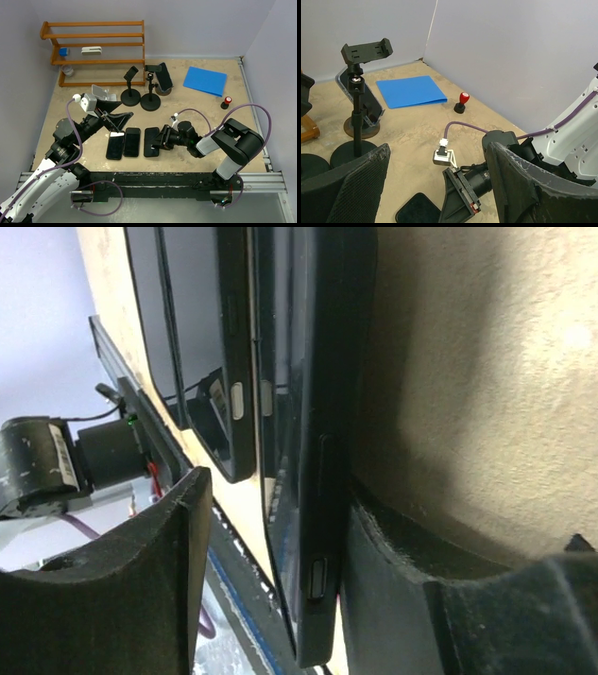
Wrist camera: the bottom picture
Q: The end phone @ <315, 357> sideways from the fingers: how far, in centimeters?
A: 1 centimeter to the right or so.
